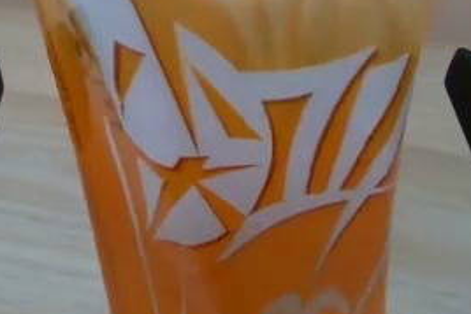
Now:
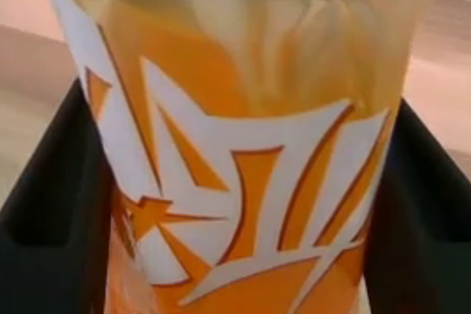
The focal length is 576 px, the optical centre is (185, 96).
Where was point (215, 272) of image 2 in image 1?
moved
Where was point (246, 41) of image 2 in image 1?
moved
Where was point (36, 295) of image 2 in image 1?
on the gripper
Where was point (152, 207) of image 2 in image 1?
on the gripper
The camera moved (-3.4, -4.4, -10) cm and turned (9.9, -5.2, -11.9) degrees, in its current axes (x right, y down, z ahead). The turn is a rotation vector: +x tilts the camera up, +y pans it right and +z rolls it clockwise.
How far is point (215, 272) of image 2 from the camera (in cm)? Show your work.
Same point in image 1: it moved, so can't triangulate
Depth: about 8.7 cm
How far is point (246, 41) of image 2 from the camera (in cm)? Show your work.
Same point in image 1: it moved, so can't triangulate
Depth: about 6.8 cm
